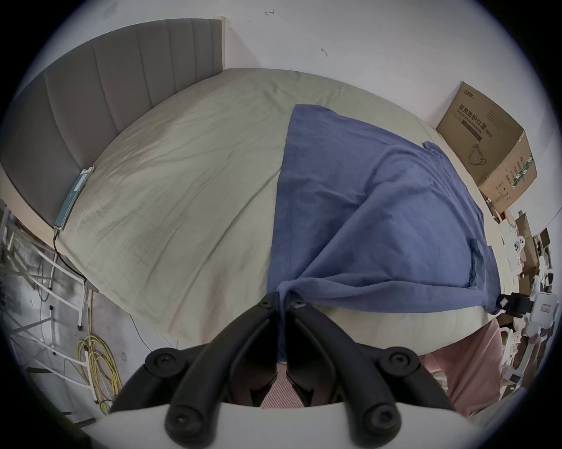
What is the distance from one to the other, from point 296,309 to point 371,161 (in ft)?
0.949

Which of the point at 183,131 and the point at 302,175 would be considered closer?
the point at 302,175

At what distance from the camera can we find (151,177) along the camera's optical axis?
0.651 feet

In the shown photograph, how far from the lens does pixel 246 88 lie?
422 mm

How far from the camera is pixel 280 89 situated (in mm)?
431

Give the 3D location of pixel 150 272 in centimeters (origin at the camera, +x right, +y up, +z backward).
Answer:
(-13.7, -5.0, -13.5)

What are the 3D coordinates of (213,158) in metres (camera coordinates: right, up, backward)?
(-0.103, 0.101, -0.226)

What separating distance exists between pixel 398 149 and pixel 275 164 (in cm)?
31.3

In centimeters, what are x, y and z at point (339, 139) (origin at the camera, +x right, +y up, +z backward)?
(11.5, 17.0, -28.9)

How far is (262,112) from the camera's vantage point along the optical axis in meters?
0.320

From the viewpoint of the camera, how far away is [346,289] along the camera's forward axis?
13.3cm

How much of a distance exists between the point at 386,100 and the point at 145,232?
118.0 centimetres

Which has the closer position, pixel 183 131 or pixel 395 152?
pixel 183 131

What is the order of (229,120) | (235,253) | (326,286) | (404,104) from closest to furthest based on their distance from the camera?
1. (326,286)
2. (235,253)
3. (229,120)
4. (404,104)

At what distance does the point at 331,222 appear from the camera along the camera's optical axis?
0.183m

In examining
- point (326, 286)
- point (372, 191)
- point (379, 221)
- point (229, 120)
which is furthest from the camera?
point (229, 120)

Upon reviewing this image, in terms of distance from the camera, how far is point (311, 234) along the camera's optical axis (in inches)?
6.77

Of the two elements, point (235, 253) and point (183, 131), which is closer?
point (235, 253)

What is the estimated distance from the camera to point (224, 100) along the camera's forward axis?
0.356 metres

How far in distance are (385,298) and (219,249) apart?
6.74 inches

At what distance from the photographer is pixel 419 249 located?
181 mm

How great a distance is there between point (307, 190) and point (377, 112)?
56.4cm

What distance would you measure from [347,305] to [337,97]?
0.648 meters
